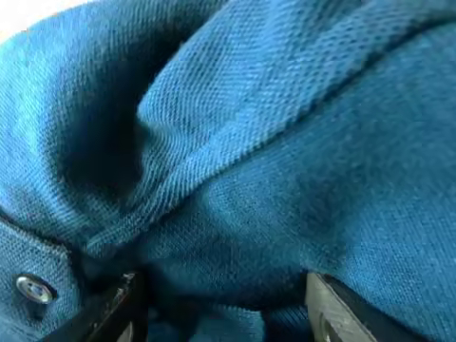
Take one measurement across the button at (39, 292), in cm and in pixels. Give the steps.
Real size ≈ 1.2 cm
Opposite edges: (16, 281), (53, 299)
Size in pixels = √((53 - 16)² + (299 - 281)²) = 41 px
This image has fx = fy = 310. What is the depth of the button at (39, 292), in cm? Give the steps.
Depth = focal length × real size / size in pixels = 310 × 1.2 / 41 = 9.1 cm
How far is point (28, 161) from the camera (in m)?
0.076
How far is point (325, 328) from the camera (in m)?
0.081
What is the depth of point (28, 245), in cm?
8.1
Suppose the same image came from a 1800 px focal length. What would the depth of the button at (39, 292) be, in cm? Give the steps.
Depth = focal length × real size / size in pixels = 1800 × 1.2 / 41 = 52.7 cm
